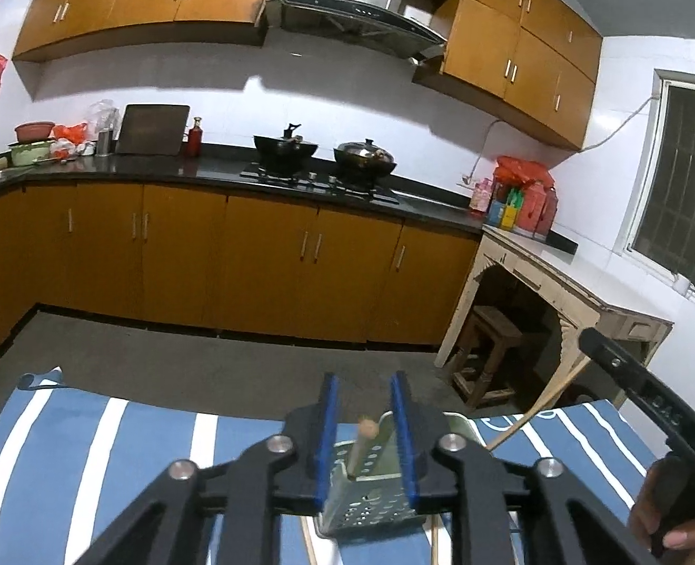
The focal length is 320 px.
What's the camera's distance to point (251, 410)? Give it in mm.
Roughly 1154 mm.
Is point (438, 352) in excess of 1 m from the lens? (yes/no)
Yes
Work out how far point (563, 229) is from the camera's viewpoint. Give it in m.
The camera is 1.787 m from point (563, 229).
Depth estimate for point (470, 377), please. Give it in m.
The depth is 1.548 m.
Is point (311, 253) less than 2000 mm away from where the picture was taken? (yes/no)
Yes
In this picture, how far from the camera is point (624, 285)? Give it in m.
About 1.241 m.
